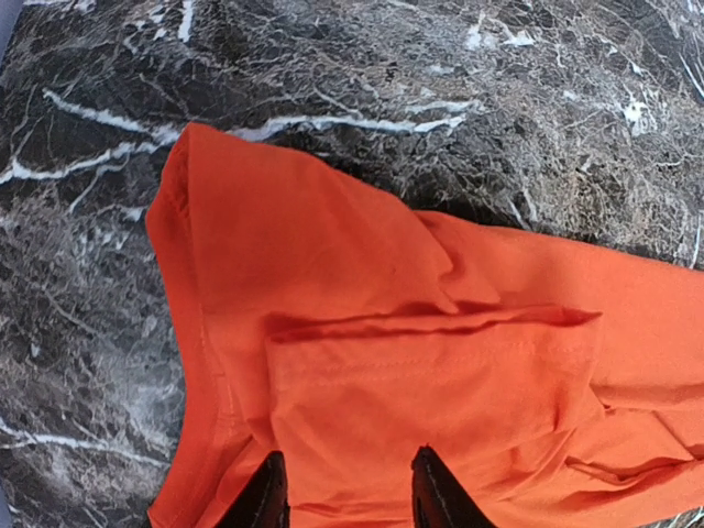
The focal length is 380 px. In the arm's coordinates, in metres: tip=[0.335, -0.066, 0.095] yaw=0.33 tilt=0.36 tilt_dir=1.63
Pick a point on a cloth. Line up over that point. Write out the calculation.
Cloth: pixel (358, 329)
Going straight down, the gripper lands at: (336, 387)
Offset right in the picture: about 0.009 m
Offset up in the picture: about 0.023 m
Picture right, in the arm's axes = (cos(yaw), sin(yaw)) = (cos(0.33), sin(0.33)) = (0.946, 0.324)
Picture up, in the arm's axes = (-sin(yaw), cos(yaw)) = (-0.324, 0.946)
Move = offset right * picture right + offset up * picture up = 0.009 * (0.946, 0.324) + 0.023 * (-0.324, 0.946) = (0.001, 0.025) m
Goal = tip + move = (0.335, -0.066) + (0.001, 0.025) = (0.336, -0.041) m
Distance to move = sqrt(0.001^2 + 0.025^2) = 0.025 m
Already lined up (within 0.02 m)? 0.025 >= 0.02, so no
